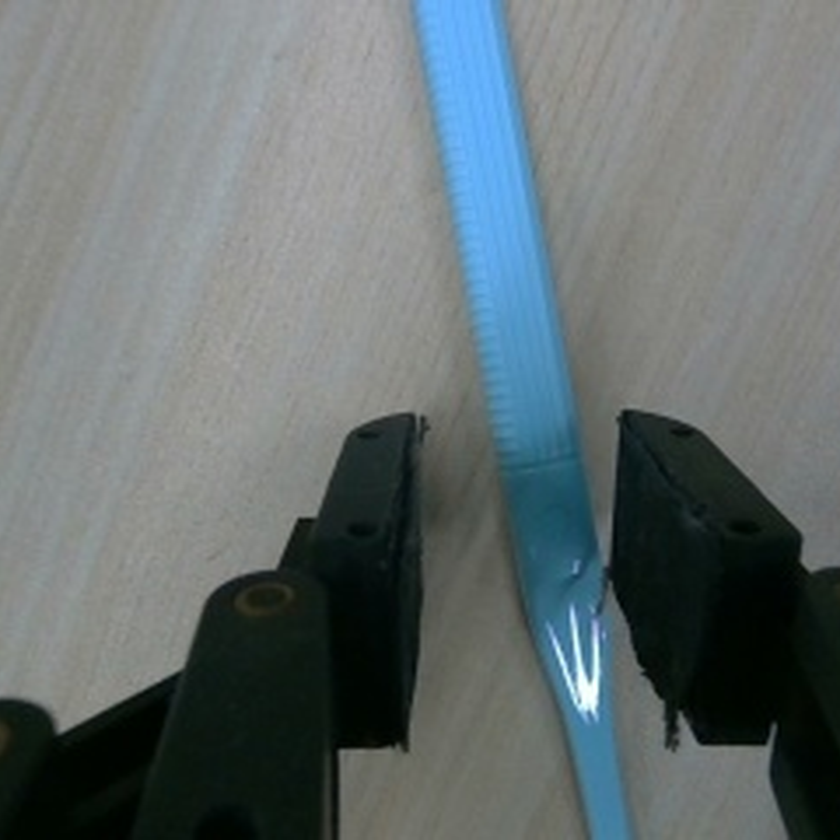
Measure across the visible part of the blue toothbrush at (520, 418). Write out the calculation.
Actual size ≈ 1.2 cm
Endpoints: (490, 424), (573, 409)
Size in pixels = √((573 - 490)² + (424 - 409)²) = 84 px
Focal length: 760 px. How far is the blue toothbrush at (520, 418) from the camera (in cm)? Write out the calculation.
Depth = focal length × actual size / size in pixels = 760 × 1.2 / 84 = 10.9 cm
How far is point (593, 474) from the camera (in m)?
0.118
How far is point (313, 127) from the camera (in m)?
0.113
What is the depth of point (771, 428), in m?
0.118
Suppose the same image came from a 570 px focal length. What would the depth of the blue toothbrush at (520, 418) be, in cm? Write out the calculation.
Depth = focal length × actual size / size in pixels = 570 × 1.2 / 84 = 8.1 cm
